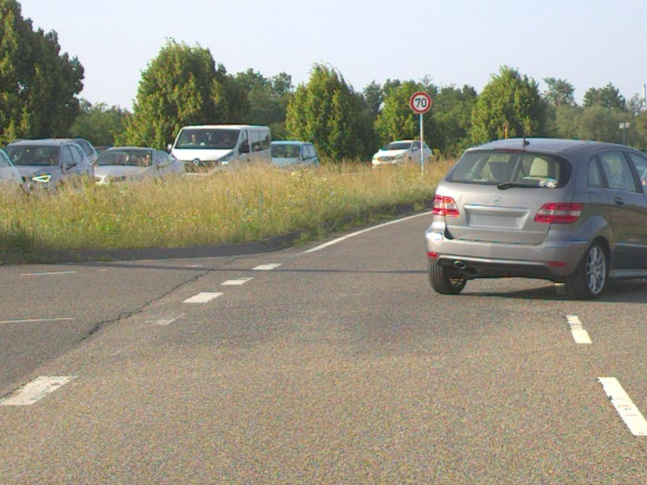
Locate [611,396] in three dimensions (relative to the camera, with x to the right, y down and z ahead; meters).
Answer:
(1.75, 0.93, 14.39)

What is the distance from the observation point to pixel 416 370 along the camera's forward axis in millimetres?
15938

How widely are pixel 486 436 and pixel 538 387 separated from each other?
2.46m

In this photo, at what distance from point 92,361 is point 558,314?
20.1ft

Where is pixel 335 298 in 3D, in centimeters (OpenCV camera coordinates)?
(12, 55, 2332)

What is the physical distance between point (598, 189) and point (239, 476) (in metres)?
12.9

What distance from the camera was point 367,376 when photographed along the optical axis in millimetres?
15583

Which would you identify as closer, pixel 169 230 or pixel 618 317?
pixel 618 317

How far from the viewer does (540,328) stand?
19.7 m

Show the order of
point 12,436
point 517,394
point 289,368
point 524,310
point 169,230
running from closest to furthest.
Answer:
point 12,436
point 517,394
point 289,368
point 524,310
point 169,230

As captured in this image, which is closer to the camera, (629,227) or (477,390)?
(477,390)

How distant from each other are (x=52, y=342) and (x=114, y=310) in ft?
10.3

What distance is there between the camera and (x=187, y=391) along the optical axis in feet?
47.3

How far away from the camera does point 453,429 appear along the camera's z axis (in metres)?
12.8

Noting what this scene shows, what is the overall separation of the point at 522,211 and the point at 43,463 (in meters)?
12.1

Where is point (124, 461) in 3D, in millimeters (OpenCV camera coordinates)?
(-943, 1034, 11337)

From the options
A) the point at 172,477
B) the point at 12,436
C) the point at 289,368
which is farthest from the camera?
the point at 289,368

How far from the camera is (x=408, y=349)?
1757cm

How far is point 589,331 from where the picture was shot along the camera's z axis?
1938 centimetres

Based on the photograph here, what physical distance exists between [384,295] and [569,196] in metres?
2.23

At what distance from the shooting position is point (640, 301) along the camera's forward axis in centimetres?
2302

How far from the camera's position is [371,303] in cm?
2267

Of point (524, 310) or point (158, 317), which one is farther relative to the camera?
point (524, 310)
